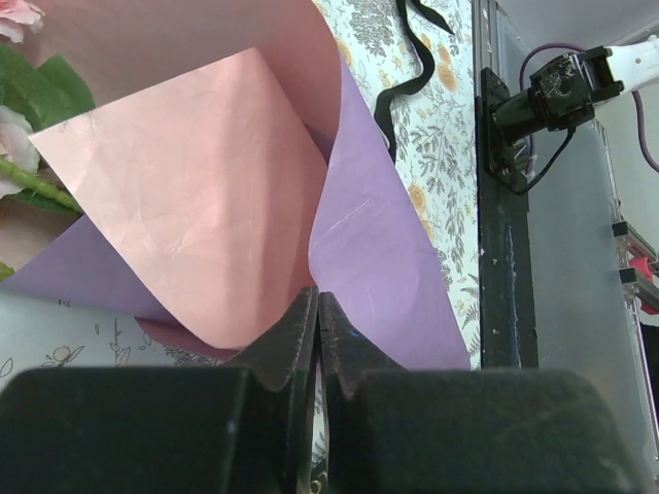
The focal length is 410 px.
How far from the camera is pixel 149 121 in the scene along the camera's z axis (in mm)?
151

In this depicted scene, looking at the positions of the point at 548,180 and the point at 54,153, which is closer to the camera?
the point at 54,153

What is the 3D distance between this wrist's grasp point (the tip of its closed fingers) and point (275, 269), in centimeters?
2.8

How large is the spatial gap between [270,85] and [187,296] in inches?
3.91

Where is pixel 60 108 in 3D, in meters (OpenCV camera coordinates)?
(-0.125, -0.068, 0.191)

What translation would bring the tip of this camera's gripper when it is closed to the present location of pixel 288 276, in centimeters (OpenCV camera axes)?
(-1.2, -0.7, 2.2)

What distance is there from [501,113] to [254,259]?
0.55 m

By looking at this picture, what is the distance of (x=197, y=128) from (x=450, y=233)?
36.3cm

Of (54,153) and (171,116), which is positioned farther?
(171,116)

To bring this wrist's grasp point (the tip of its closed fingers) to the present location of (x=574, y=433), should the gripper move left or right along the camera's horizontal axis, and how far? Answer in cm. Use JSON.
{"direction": "right", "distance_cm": 2.1}

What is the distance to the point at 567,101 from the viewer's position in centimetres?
50.0

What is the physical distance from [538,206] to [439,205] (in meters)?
0.27

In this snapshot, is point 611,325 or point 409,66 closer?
point 409,66

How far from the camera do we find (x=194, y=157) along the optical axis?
15.8cm

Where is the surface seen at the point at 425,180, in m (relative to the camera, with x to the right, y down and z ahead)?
(0.119, -0.080, 0.459)

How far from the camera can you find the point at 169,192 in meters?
0.15

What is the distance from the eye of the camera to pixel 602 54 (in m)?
0.49

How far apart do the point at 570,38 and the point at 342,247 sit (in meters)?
0.87

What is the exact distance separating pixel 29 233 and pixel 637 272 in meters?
1.00

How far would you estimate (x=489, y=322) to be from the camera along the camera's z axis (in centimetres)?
47.4

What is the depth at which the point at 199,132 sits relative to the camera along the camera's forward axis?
0.528 feet

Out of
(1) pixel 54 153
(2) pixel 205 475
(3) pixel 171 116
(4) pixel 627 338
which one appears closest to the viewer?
(2) pixel 205 475

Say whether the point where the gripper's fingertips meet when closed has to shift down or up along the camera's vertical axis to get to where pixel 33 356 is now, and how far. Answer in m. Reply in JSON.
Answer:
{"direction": "down", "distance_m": 0.036}

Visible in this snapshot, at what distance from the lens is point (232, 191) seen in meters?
0.16

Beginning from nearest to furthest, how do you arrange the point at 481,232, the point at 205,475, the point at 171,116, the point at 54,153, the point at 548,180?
the point at 205,475 < the point at 54,153 < the point at 171,116 < the point at 481,232 < the point at 548,180

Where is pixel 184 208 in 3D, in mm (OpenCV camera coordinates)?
(-51, -16, 152)

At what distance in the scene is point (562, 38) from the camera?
777 mm
